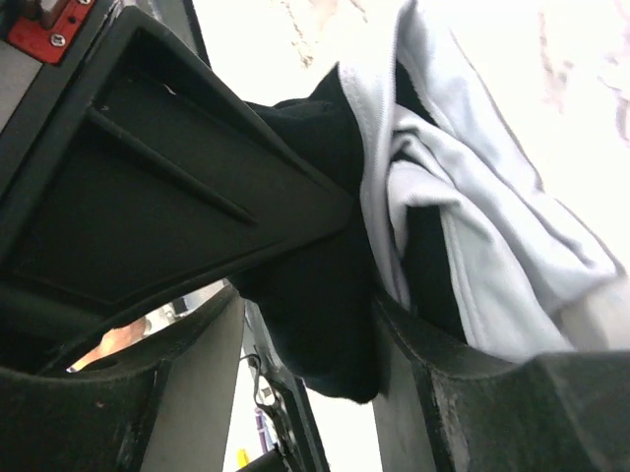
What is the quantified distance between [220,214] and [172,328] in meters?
0.031

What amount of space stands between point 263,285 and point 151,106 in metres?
0.055

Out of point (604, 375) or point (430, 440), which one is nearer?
point (604, 375)

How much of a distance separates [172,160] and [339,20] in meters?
0.081

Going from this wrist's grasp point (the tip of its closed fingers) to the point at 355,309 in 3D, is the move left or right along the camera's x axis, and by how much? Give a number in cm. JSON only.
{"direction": "right", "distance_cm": 1.8}

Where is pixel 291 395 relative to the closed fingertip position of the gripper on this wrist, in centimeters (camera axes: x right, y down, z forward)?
(-1.5, 11.2, 17.2)

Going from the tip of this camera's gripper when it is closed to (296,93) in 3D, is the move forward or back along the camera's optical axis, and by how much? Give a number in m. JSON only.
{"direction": "forward", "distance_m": 0.020}

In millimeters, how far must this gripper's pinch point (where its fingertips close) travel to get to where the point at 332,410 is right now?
136

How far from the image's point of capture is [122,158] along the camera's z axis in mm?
82

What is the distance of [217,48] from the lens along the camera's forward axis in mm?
233

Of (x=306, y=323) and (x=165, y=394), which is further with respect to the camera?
(x=306, y=323)

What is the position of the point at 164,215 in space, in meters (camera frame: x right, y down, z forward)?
(-0.035, -0.005, 0.089)

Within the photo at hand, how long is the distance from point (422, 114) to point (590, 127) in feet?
0.138

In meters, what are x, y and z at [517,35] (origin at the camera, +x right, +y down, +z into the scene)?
(0.043, -0.044, 0.083)

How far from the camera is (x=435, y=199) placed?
0.099m

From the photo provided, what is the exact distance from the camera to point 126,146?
79 mm

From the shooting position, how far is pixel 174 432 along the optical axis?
0.248 ft

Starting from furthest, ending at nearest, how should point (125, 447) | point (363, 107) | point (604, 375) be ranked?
point (363, 107) → point (125, 447) → point (604, 375)

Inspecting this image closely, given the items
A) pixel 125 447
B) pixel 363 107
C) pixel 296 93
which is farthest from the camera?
pixel 296 93

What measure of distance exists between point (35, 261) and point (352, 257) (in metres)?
0.080

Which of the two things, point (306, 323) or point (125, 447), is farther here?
point (306, 323)

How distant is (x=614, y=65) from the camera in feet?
0.230

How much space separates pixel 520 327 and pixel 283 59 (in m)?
0.142

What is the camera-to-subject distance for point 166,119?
8.9cm

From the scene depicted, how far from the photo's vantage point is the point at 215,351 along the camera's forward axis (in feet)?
0.341

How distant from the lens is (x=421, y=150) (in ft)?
0.344

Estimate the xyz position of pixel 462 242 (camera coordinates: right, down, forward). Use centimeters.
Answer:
(3.7, 0.1, 9.9)
